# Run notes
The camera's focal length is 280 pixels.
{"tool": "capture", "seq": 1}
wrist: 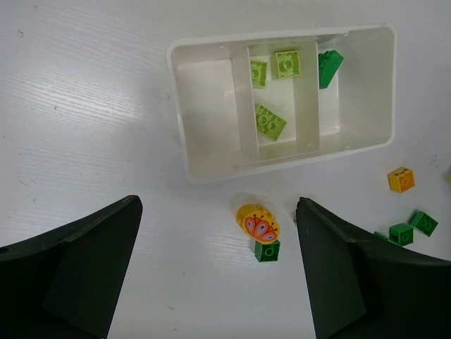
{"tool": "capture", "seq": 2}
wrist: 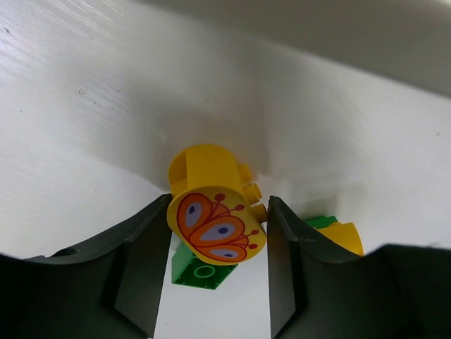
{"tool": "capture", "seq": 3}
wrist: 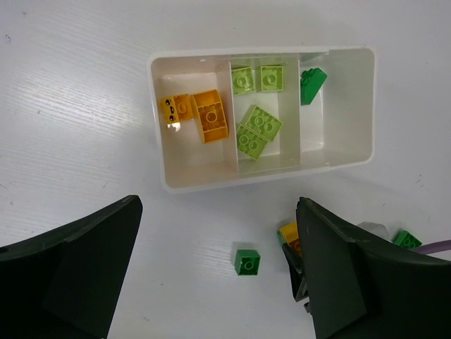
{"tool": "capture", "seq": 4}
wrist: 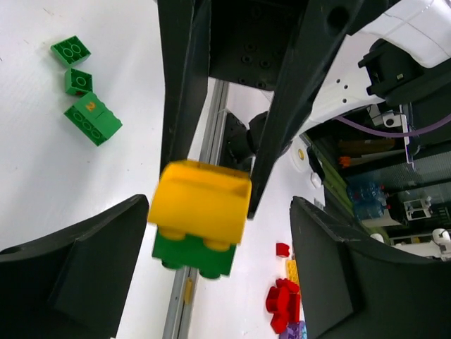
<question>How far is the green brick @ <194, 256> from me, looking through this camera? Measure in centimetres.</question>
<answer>Around 10 cm</answer>
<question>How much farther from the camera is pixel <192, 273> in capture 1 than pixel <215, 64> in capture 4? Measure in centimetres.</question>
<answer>27 cm</answer>
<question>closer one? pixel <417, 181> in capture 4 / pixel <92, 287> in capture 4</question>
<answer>Pixel <92, 287> in capture 4</answer>
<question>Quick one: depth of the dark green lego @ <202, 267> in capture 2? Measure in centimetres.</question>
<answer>Around 18 cm</answer>
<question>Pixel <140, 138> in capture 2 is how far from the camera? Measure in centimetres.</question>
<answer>Around 13 cm</answer>
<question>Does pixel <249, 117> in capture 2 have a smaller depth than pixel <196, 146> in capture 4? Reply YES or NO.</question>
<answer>YES</answer>
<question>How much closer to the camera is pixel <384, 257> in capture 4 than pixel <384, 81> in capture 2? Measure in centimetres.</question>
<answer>6 cm</answer>
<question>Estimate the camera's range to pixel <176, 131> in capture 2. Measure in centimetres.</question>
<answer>Around 13 cm</answer>
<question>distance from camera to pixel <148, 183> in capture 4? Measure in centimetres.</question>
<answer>Around 46 cm</answer>
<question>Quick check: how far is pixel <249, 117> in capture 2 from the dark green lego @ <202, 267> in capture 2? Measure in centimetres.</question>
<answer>Around 10 cm</answer>
